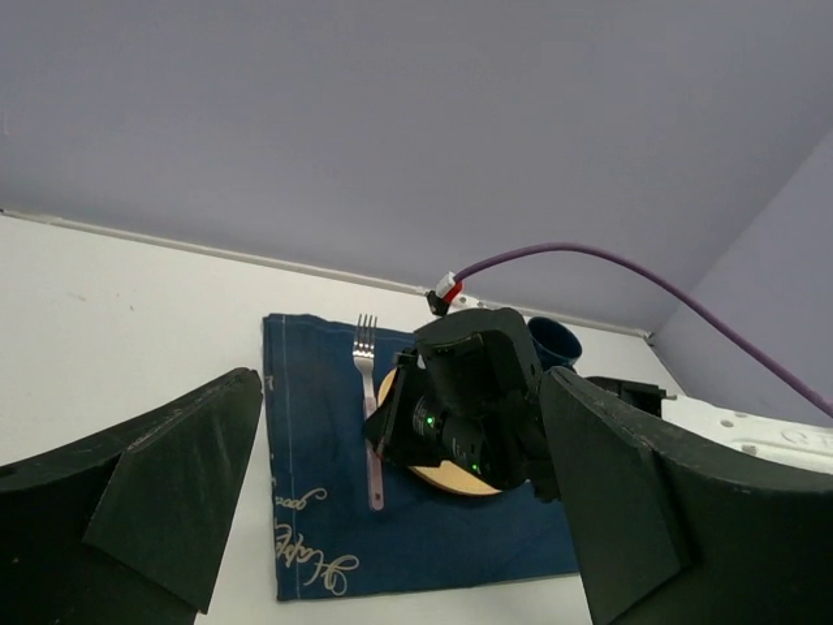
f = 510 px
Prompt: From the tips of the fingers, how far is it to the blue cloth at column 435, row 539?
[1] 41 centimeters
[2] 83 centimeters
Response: [1]

